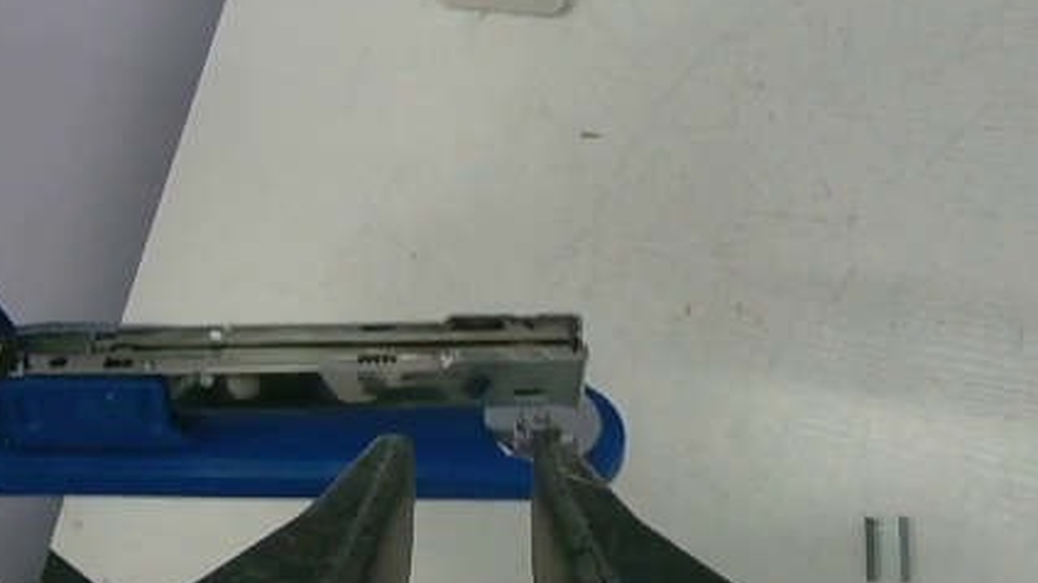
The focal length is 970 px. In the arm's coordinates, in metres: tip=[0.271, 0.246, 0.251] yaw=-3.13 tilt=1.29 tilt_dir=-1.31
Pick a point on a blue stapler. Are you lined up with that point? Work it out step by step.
Blue stapler: pixel (79, 407)
Spot straight below the gripper: (945, 572)
Gap right in the image ≈ -0.097 m
Gap up in the image ≈ 0.021 m
Image right, in the arm's axes = (cos(yaw), sin(yaw)) = (cos(-3.13), sin(-3.13)) = (-1.000, -0.012)
Image up, in the arm's axes = (-sin(yaw), cos(yaw)) = (0.012, -1.000)
Move = gap right * image right + gap up * image up = -0.097 * (-1.000, -0.012) + 0.021 * (0.012, -1.000) = (0.097, -0.020) m
New position = tip + move = (0.271, 0.246) + (0.097, -0.020) = (0.368, 0.226) m
Distance to move = sqrt(0.097^2 + (-0.020)^2) = 0.099 m
Lined up (within 0.02 m)? 0.099 >= 0.02, so no
